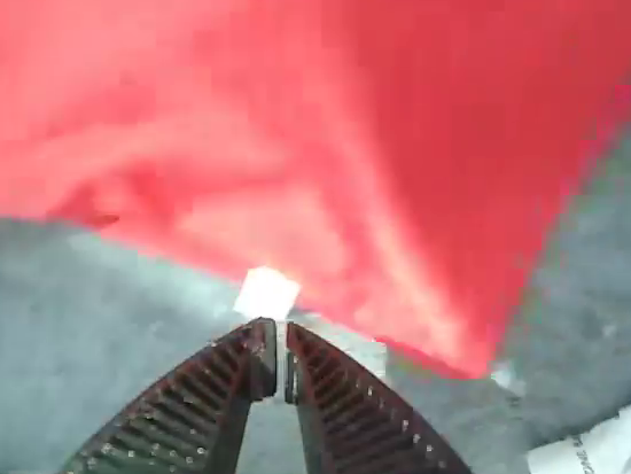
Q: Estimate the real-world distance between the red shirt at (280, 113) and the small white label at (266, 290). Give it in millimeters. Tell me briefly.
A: About 69 millimetres.
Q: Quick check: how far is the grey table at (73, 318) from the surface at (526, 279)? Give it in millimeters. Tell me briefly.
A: Just about 179 millimetres.
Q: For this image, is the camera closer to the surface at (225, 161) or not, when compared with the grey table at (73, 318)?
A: yep
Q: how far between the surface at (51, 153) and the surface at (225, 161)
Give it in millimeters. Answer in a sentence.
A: I get 59 millimetres.
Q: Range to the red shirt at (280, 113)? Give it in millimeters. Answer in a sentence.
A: It's 166 millimetres away.
